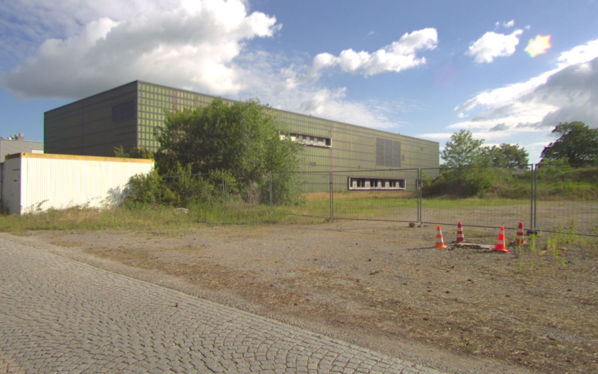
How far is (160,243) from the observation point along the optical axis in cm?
1043

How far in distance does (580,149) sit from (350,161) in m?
43.3

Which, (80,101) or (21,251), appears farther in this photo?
(80,101)

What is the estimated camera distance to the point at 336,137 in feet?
192

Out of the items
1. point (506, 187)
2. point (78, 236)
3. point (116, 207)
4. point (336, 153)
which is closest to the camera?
point (78, 236)

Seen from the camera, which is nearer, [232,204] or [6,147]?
[232,204]

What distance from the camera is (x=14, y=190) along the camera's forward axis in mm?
16580

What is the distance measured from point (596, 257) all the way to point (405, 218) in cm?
955

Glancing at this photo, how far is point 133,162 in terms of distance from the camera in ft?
65.2

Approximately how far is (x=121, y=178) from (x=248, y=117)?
786 cm

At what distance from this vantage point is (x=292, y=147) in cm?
2573

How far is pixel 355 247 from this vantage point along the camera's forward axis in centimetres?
979

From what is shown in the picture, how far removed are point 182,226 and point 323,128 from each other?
1704 inches

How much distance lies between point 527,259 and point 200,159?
18.5 metres

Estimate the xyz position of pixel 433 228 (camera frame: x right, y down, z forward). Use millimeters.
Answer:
(4285, 1286, 13836)

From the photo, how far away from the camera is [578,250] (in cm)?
909

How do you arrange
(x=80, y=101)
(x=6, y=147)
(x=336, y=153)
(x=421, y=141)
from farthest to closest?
(x=421, y=141) > (x=6, y=147) > (x=336, y=153) > (x=80, y=101)

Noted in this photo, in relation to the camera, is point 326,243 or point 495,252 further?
point 326,243

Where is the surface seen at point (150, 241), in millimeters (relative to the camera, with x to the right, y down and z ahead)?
(-3856, 1376, 10613)

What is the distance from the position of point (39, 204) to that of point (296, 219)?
10.7 meters

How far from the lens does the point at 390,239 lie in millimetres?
11132

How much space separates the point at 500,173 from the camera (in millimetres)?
57690

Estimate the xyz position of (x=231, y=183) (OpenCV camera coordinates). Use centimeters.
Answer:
(-341, -18, 2087)
